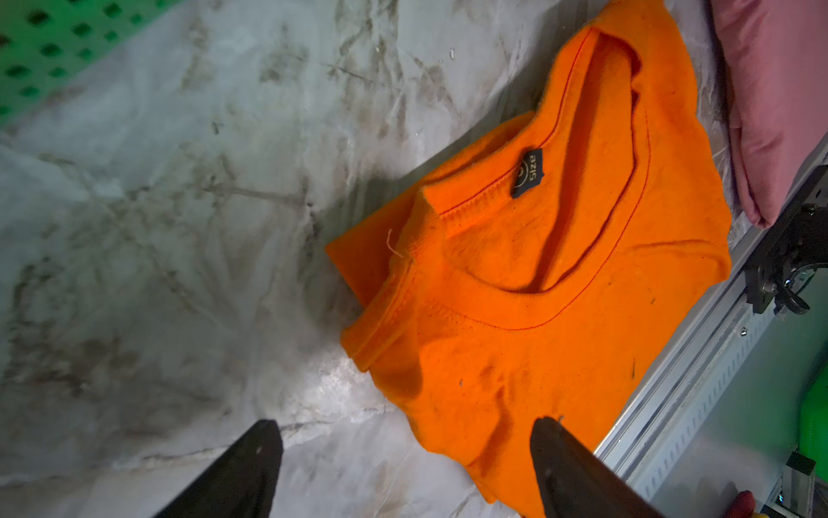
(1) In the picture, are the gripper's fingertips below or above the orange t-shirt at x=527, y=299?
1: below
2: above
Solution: 1
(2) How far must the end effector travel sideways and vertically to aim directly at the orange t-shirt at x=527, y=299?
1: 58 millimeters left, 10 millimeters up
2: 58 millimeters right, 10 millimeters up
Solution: 2
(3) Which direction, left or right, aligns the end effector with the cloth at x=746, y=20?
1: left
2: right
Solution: 2
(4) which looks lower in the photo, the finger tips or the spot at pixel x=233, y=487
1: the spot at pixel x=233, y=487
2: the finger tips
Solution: 1
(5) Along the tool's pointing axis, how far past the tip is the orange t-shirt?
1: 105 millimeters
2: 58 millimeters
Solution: 2
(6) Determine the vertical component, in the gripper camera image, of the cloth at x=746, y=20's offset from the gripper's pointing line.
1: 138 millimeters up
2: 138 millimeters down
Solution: 1
